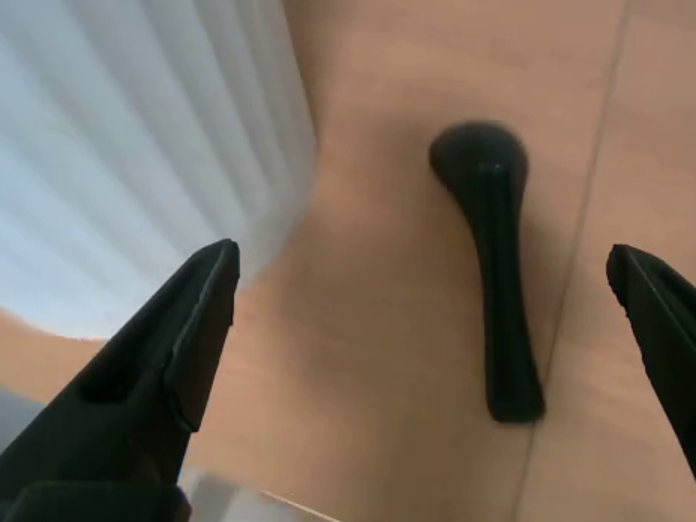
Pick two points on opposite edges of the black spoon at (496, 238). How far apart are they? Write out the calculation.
Physical size ≈ 15.2 cm
Endpoints: (469, 121), (539, 419)
Size in the image = sqrt((539 - 469)^2 + (419 - 121)^2) = 306 px
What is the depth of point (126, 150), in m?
0.125
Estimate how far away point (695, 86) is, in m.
0.316
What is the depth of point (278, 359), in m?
0.220
